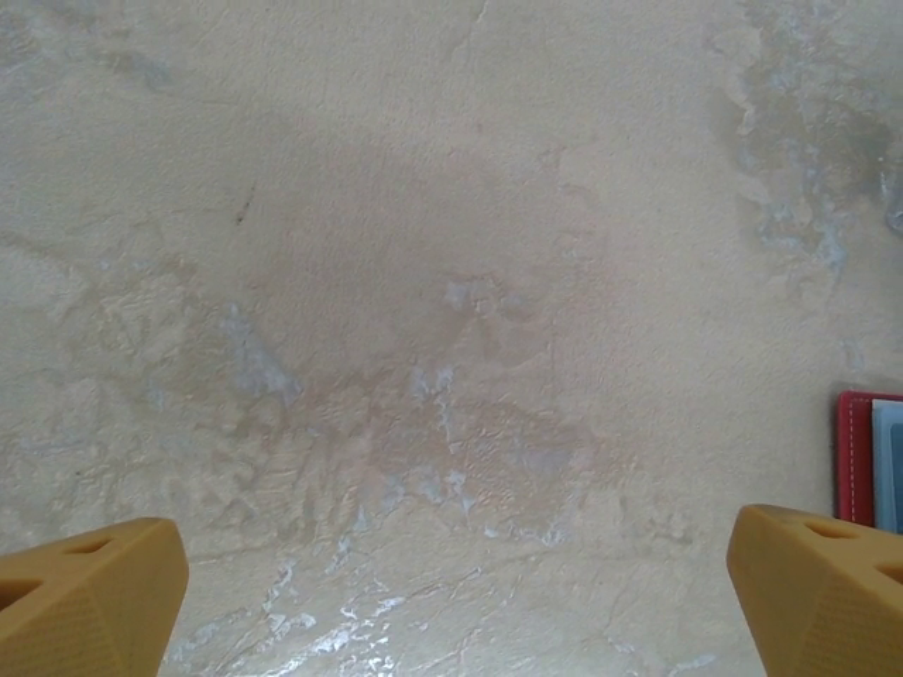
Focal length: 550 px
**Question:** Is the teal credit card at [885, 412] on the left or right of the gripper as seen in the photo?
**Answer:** The teal credit card at [885, 412]? right.

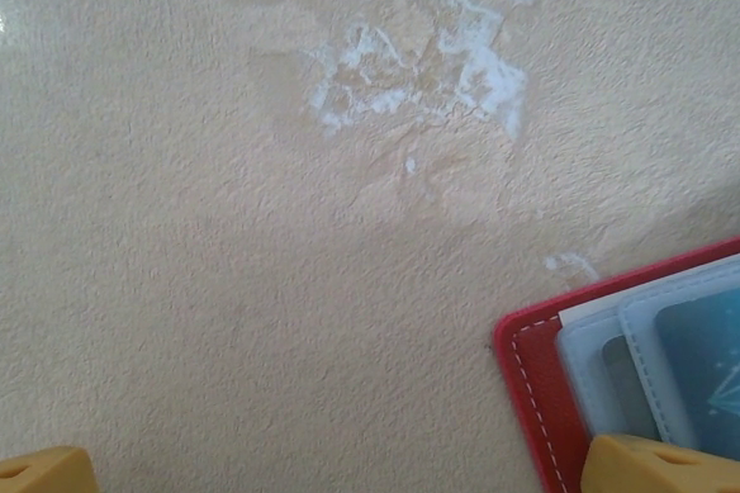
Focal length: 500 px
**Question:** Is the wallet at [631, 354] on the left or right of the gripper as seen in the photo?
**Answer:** The wallet at [631, 354]? right.

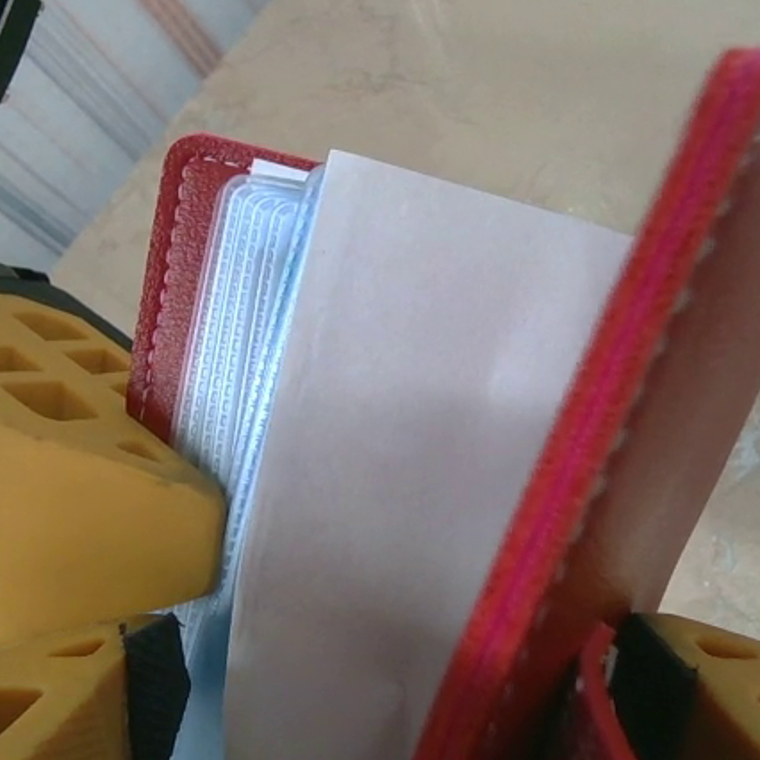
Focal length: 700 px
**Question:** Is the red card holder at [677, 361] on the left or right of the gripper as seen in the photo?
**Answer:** The red card holder at [677, 361]? right.

